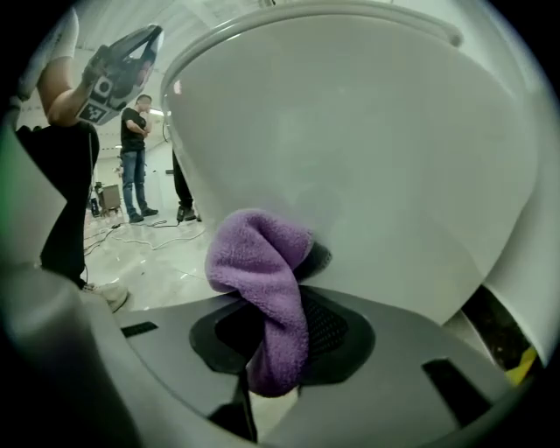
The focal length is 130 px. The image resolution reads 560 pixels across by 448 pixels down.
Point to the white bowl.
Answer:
(367, 150)

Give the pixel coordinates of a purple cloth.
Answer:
(262, 289)

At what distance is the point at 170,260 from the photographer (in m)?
0.476

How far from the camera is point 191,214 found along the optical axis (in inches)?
40.91

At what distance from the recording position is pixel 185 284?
1.180 ft

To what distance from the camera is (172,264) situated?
1.478 ft

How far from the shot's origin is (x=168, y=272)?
0.403m

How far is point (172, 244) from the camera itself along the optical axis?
0.613m

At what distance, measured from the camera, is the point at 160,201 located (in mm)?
1568
